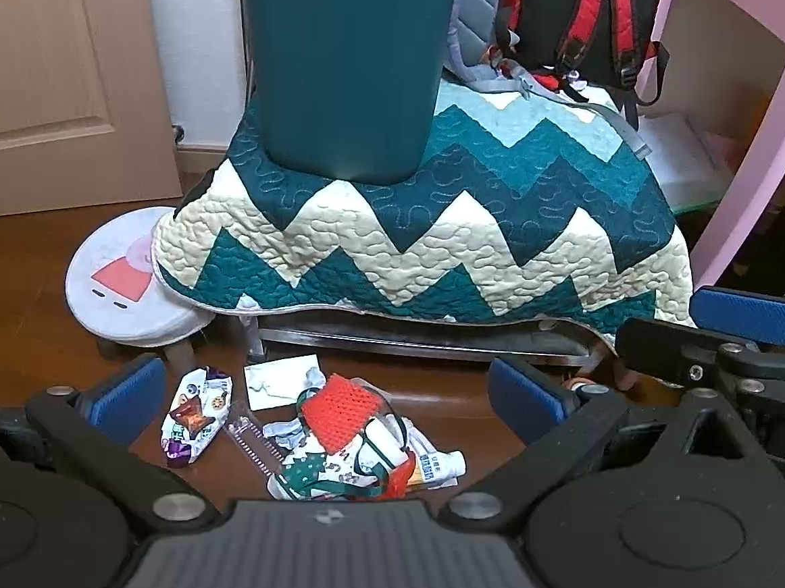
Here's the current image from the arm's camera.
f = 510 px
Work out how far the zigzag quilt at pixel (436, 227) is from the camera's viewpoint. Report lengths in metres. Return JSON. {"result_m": 0.558}
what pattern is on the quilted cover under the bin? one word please zigzag
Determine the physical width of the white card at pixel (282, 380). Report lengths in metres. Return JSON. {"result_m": 0.099}
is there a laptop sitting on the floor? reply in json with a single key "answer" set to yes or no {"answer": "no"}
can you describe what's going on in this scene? a gripper with blue pads is facing a messy spot on a brown floor, with wrappers, paper and other bits lying in a pile. behind it is a low piece of furniture draped with a quilted cover, holding a dark teal bin and some bags. a small round stool with a white top stands off to the left.
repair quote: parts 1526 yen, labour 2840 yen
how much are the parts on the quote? the parts cost 1526 yen.
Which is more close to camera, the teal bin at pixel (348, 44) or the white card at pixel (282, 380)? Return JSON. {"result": "teal bin"}
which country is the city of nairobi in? kenya
